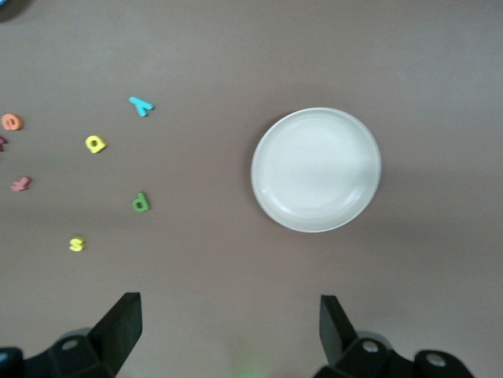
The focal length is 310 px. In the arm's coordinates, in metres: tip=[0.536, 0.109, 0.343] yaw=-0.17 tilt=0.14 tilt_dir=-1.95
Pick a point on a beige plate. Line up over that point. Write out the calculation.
Beige plate: at (316, 169)
Spot straight below the gripper: (250, 175)
Error right in the picture ~ 0.106 m
Error up in the picture ~ 0.005 m
Picture right, in the arm's axes = (cos(yaw), sin(yaw)) = (cos(-0.17), sin(-0.17)) = (0.986, -0.169)
Picture up, in the arm's axes = (-sin(yaw), cos(yaw)) = (0.169, 0.986)
Move = error right * picture right + error up * picture up = 0.106 * (0.986, -0.169) + 0.005 * (0.169, 0.986) = (0.105, -0.013) m
Goal = tip + move = (0.536, 0.109) + (0.105, -0.013) = (0.641, 0.096) m
Distance to move = sqrt(0.105**2 + (-0.013)**2) = 0.106 m
Lined up before the move (within 0.02 m)? 0.106 >= 0.02, so no
